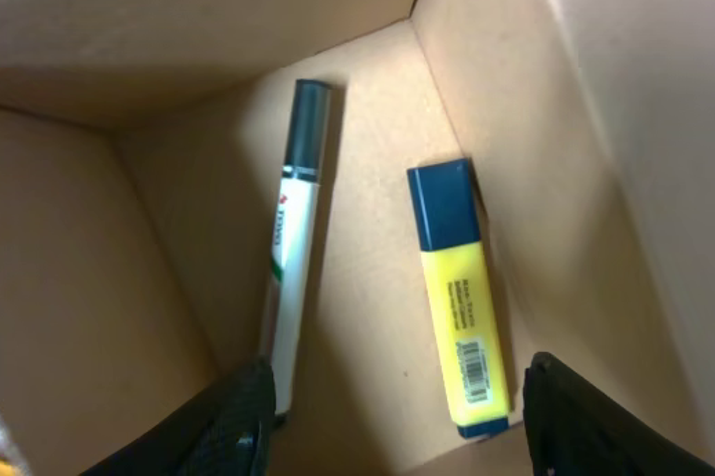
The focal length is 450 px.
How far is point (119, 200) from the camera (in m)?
0.164
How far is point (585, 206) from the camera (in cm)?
11.1
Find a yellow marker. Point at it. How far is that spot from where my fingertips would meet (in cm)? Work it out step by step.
Where the fingertips would meet: at (396, 390), depth ≈ 9.5 cm
Yellow marker: at (452, 254), depth ≈ 17.4 cm
Forward = object depth - fingertip depth = 17.4 - 9.5 = 7.9 cm
Right of the fingertips ≈ 2.1 cm
Down from the fingertips ≈ -2.4 cm
Total distance = √(forward² + right² + down²) = √(7.9² + 2.1² + (-2.4)²) = 8.5 cm
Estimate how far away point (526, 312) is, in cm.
18.5
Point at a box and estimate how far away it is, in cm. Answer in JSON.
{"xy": [130, 75], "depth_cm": 12.9}
